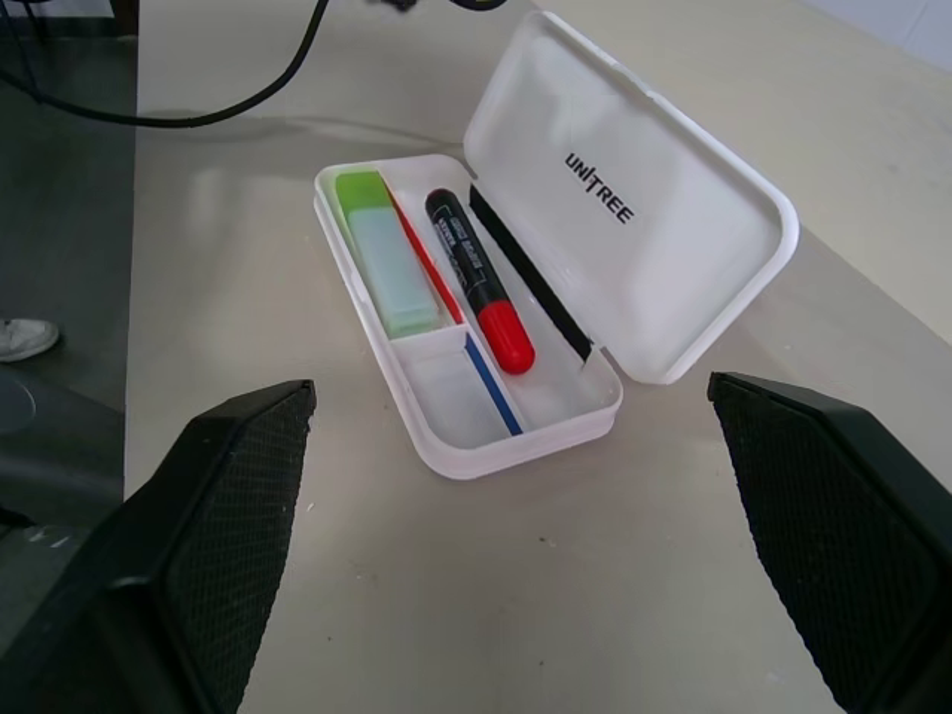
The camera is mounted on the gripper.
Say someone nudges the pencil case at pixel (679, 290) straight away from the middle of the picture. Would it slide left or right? Right
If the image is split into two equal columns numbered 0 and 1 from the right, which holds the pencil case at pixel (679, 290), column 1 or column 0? Column 0
